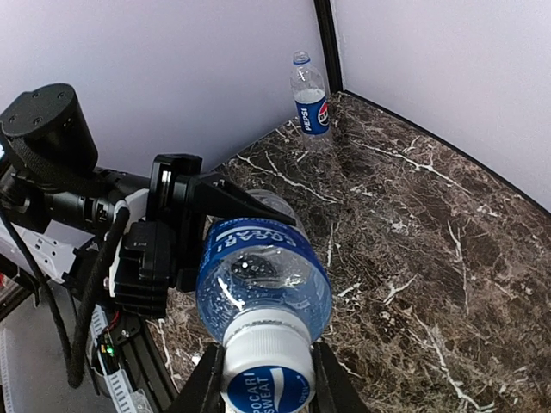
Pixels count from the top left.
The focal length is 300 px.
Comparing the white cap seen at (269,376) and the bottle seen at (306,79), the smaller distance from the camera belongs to the white cap.
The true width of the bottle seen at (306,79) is 5.7 centimeters.
